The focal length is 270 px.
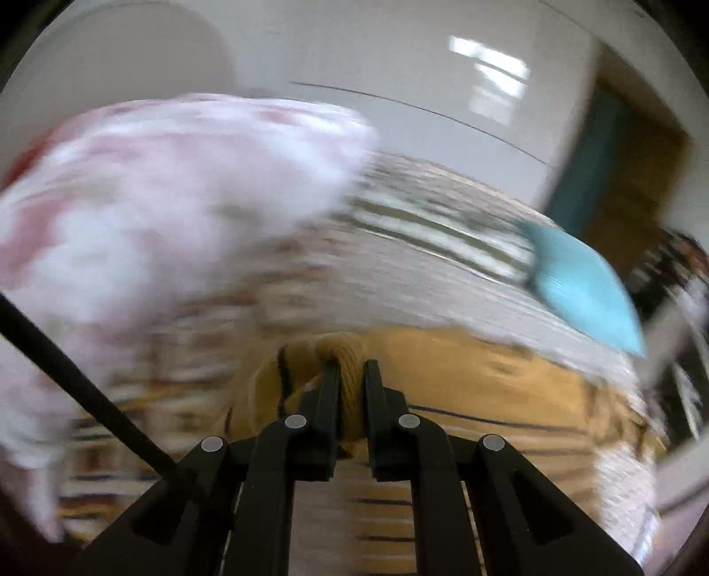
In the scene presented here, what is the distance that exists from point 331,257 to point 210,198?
0.252 meters

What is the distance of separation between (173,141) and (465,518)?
0.357m

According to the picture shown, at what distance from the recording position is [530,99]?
1.250 m

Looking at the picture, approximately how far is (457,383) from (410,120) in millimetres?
1893

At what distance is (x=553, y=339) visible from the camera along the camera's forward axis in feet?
1.447

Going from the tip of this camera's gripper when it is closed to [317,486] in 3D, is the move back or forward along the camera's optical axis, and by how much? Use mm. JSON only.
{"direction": "forward", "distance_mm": 91}

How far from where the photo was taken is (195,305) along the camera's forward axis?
35.0 cm

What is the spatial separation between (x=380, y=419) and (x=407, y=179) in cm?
70.7

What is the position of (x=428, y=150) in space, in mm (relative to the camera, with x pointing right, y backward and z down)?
(553, -1731, -1070)

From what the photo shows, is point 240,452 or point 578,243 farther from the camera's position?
point 578,243

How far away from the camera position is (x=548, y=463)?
253 millimetres

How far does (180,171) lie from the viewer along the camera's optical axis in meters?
0.228

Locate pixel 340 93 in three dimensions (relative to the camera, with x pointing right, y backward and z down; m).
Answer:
(-0.088, -1.560, -1.468)

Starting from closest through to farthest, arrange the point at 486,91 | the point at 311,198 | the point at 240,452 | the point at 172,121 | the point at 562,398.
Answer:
the point at 240,452 → the point at 172,121 → the point at 562,398 → the point at 311,198 → the point at 486,91

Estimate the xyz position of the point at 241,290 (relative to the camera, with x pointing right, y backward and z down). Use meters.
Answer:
(-0.168, -0.391, -0.011)

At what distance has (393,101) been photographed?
1537mm

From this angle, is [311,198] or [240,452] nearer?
[240,452]

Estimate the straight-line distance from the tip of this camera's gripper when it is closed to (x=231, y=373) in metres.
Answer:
0.221

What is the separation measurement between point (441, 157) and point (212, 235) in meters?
1.919

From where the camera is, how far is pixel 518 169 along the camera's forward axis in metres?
1.624

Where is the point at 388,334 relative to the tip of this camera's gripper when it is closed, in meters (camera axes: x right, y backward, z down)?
(0.050, -0.241, 0.015)

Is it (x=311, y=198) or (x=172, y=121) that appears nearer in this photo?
(x=172, y=121)

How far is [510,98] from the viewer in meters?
1.296

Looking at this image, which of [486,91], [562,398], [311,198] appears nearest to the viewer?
[562,398]

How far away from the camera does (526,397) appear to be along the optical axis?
320 millimetres

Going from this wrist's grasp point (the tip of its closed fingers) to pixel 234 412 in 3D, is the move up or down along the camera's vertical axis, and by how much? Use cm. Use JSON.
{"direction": "down", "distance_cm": 8.3}

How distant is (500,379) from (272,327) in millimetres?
328
